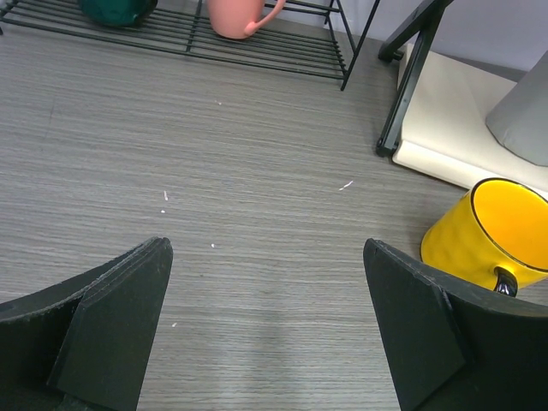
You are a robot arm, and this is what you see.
How far is the spot at pixel (76,360) from the spot at pixel (17,226), in millimeters?
252
Please estimate how far the spot at pixel (49,203) lies from the spot at pixel (331,37). In millimeters, please.
460
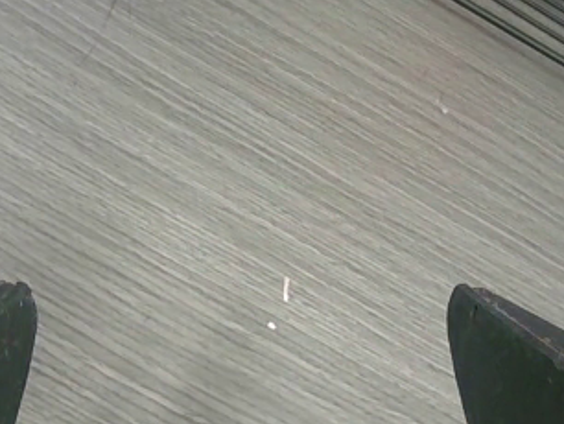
How far is the spot at pixel (445,231) from the spot at pixel (325,34), in millimeters?
117
Please estimate how far the spot at pixel (491,247) lies from the spot at pixel (122,85). In millimeters, please.
184
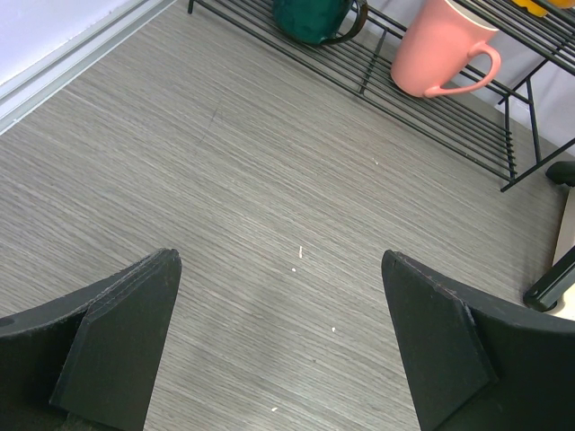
How far is the spot at pixel (494,101) from the spot at pixel (225,132), in millimeters?
405
Please estimate how far the spot at pixel (92,378) lies from the spot at pixel (299,378). In millimeters, please.
193
